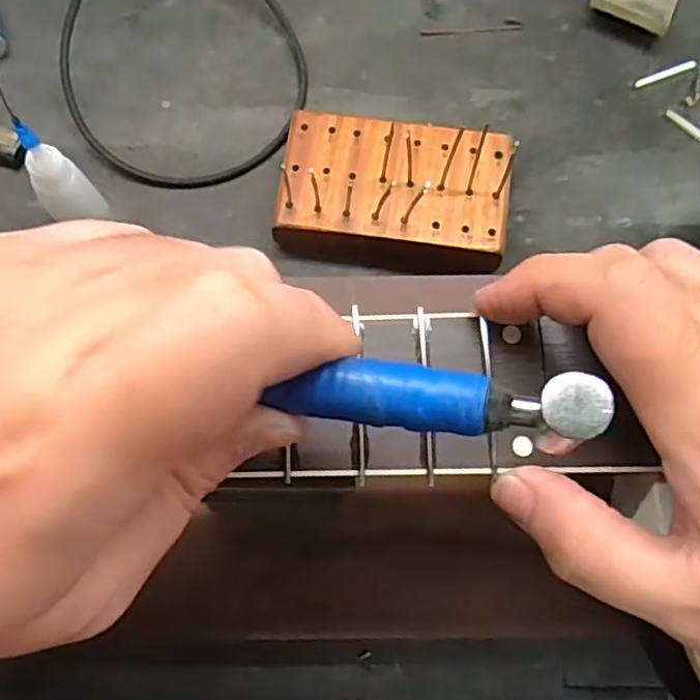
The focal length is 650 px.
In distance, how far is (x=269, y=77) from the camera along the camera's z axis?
393 mm

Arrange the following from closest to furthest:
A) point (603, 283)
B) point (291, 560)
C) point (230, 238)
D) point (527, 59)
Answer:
point (603, 283)
point (291, 560)
point (230, 238)
point (527, 59)

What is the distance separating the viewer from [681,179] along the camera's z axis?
0.384 m

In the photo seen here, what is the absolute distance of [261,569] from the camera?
286 mm

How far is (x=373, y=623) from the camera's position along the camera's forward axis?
28.1 centimetres

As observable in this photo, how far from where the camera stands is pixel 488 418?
0.445 feet

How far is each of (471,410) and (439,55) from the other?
0.332 m

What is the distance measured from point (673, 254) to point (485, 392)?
0.116 meters

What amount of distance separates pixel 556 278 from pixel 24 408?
5.60 inches

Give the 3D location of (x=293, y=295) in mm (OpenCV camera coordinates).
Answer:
(-11, -11, 130)

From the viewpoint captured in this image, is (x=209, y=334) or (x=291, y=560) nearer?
(x=209, y=334)

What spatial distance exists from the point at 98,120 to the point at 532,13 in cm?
27.3

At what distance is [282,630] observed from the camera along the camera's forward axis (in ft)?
0.918

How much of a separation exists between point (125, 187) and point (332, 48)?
0.154 metres

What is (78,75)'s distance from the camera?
0.387 meters

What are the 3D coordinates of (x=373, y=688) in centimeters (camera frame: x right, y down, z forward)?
(1.1, 15.7, 29.7)

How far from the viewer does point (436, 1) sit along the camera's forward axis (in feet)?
1.363

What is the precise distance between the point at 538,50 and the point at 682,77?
0.289ft

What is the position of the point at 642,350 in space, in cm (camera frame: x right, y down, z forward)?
(7.8, 0.0, 17.4)

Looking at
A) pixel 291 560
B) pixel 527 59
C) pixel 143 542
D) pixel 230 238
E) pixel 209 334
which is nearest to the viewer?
pixel 209 334

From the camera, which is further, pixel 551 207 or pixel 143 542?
pixel 551 207

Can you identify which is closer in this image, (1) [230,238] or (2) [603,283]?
(2) [603,283]

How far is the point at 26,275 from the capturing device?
0.133 m
